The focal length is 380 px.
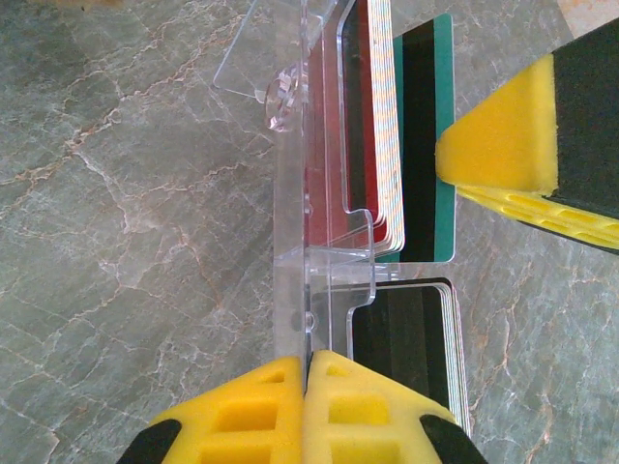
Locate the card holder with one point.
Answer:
[290, 193]

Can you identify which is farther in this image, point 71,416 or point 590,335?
point 590,335

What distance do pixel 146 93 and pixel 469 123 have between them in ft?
0.47

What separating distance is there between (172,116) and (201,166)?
0.091ft

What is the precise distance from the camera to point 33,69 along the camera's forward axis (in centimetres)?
15.8

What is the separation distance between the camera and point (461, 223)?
27.0 centimetres

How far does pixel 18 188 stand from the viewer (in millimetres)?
148

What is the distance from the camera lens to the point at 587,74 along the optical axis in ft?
0.29

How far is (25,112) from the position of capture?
0.504 feet

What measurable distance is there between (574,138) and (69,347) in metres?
0.18

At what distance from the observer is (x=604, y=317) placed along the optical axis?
341 millimetres

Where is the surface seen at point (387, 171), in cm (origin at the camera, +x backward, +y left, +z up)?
(-10.8, -2.3, 1.7)

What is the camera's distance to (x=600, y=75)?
86mm

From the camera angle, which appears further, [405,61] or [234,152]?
[234,152]

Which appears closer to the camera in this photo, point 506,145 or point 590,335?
point 506,145

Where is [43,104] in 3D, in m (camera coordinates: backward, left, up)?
(-0.157, 0.109, 0.053)

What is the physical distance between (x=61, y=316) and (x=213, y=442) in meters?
0.12

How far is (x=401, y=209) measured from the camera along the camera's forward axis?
0.11 meters
